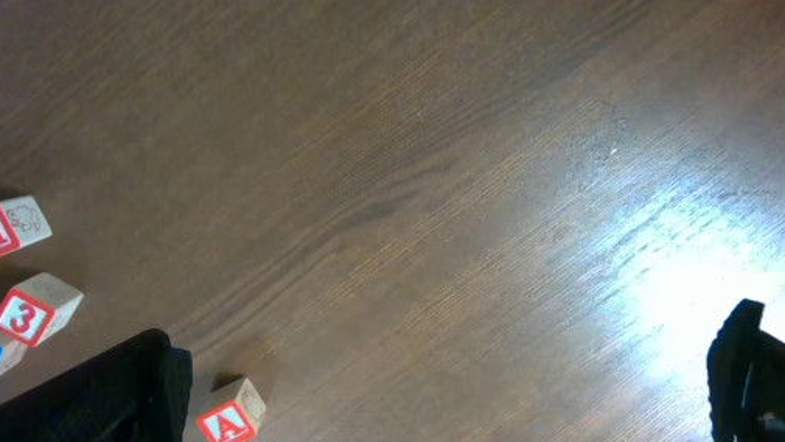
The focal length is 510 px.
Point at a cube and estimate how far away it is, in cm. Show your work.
Location: (42, 301)
Opposite edges: (9, 293), (64, 325)
Size in pixels = √((64 - 9)² + (325 - 293)²) = 64 px
Physical size ≈ 3.8 cm
Depth = focal length · physical size / size in pixels = 510 · 3.8 / 64 = 30.3 cm
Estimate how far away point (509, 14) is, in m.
0.340
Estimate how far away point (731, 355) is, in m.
0.087
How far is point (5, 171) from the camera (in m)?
0.328
